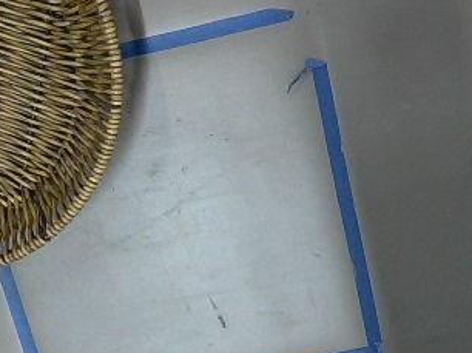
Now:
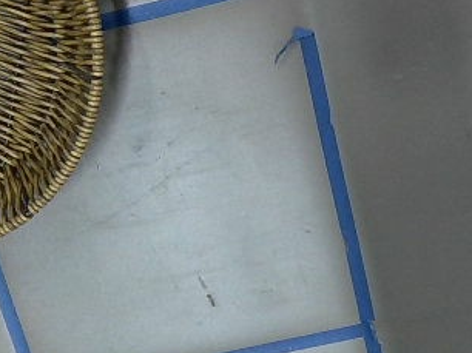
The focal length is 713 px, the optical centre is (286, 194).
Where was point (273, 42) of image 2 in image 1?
[286, 72]
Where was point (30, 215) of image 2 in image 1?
[48, 238]
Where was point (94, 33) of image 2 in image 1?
[114, 63]
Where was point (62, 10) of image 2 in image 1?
[82, 39]
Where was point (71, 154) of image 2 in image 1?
[89, 180]
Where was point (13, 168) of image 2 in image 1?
[31, 191]
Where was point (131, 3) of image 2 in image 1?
[149, 33]
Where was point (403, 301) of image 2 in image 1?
[409, 324]
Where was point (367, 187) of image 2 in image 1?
[376, 213]
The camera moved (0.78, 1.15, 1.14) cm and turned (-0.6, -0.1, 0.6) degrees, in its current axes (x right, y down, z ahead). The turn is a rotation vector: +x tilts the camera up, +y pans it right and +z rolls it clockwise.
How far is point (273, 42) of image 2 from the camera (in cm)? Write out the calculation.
Same point in image 1: (286, 72)
Lens distortion: small
Without the rotation = (286, 72) rotated by (0.6, 0.1, -0.6) degrees = (286, 64)
Shift in y = 64 - 42 = 22 px
Pixels from centre = 64 - 194 = -130 px
Depth = (focal length · move down - pixels from centre · move ahead) / shift = (713 · 1.15 - (-130) · 1.14) / 22 = (819.95 - (-148.2)) / 22 = 968.15 / 22 = 44.0 cm
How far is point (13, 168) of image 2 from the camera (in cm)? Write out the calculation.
Same point in image 1: (31, 191)
Lens distortion: small
Without the rotation = (31, 191) rotated by (0.6, 0.1, -0.6) degrees = (32, 186)
Shift in x = 32 - 13 = 19 px
Pixels from centre = 32 - 286 = -254 px
Depth = (focal length · move right - pixels from centre · move ahead) / shift = (713 · 0.78 - (-254) · 1.14) / 19 = (556.14 - (-289.56)) / 19 = 845.7 / 19 = 44.5 cm
